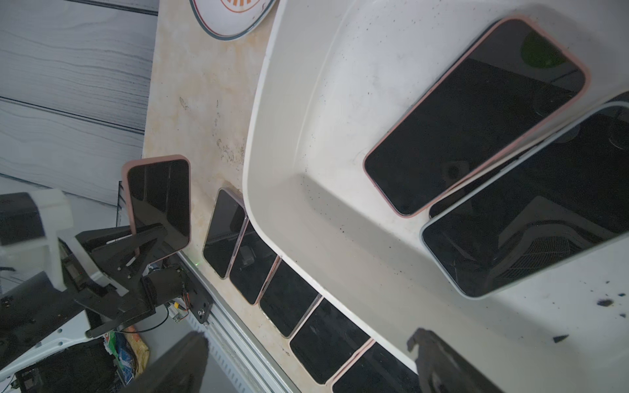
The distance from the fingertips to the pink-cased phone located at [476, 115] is 190 mm.
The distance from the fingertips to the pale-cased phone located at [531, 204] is 185 mm.
